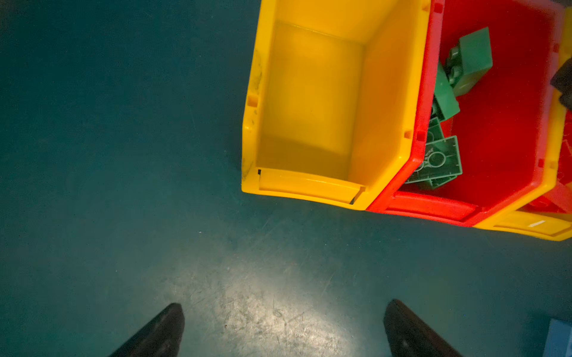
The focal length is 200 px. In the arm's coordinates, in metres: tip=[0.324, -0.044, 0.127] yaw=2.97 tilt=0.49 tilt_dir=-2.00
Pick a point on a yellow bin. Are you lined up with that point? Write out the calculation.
Yellow bin: at (330, 108)
Spot straight below the gripper: (265, 239)
Error right in the image ≈ 0.071 m
Error up in the image ≈ 0.133 m
Image right, in the arm's axes = (cos(yaw), sin(yaw)) = (cos(2.97), sin(2.97)) = (-0.985, 0.171)
Image up, in the arm's axes = (-sin(yaw), cos(yaw)) = (-0.171, -0.985)
Move = error right * image right + error up * image up = 0.071 * (-0.985, 0.171) + 0.133 * (-0.171, -0.985) = (-0.093, -0.119) m
New position = tip + move = (0.324, -0.044) + (-0.093, -0.119) = (0.231, -0.163) m
Distance to move = sqrt((-0.093)^2 + (-0.119)^2) = 0.151 m
Lined up (within 0.02 m)? 0.151 >= 0.02, so no
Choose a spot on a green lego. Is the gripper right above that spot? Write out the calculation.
Green lego: at (469, 61)
Spot straight below the gripper: (265, 239)
Error right in the image ≈ 0.181 m
Error up in the image ≈ 0.160 m
Image right, in the arm's axes = (cos(yaw), sin(yaw)) = (cos(2.97), sin(2.97)) = (-0.985, 0.171)
Image up, in the arm's axes = (-sin(yaw), cos(yaw)) = (-0.171, -0.985)
Move = error right * image right + error up * image up = 0.181 * (-0.985, 0.171) + 0.160 * (-0.171, -0.985) = (-0.206, -0.127) m
New position = tip + move = (0.324, -0.044) + (-0.206, -0.127) = (0.118, -0.171) m
Distance to move = sqrt((-0.206)^2 + (-0.127)^2) = 0.242 m
Lined up (within 0.02 m)? 0.242 >= 0.02, so no
